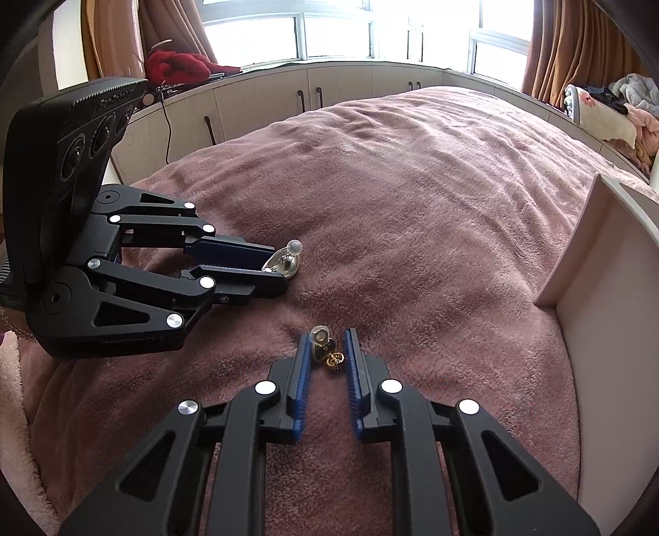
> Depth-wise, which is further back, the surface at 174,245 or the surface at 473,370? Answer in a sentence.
Comparing the surface at 473,370 and the surface at 174,245, the more distant object is the surface at 174,245.
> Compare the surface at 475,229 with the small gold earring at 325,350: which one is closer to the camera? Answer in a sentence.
In the depth comparison of the surface at 475,229 and the small gold earring at 325,350, the closer one is the small gold earring at 325,350.
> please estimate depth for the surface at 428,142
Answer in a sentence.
The surface at 428,142 has a depth from the camera of 9.2 in.
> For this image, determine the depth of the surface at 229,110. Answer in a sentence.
Measured from the camera, the surface at 229,110 is 24.6 in away.
